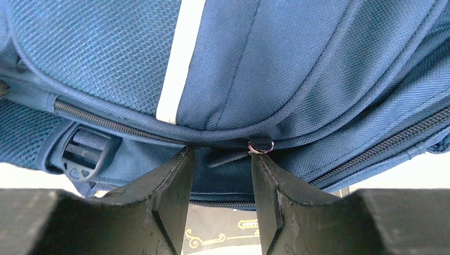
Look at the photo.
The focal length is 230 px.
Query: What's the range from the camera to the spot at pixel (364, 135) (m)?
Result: About 0.127 metres.
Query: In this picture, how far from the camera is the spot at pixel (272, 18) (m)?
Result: About 0.101 metres.
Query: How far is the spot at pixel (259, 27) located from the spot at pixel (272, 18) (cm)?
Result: About 0.7 centimetres.
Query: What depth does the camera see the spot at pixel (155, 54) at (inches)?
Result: About 4.3 inches.
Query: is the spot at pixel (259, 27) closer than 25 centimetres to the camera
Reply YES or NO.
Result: YES.
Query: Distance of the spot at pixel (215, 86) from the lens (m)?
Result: About 0.114 metres.
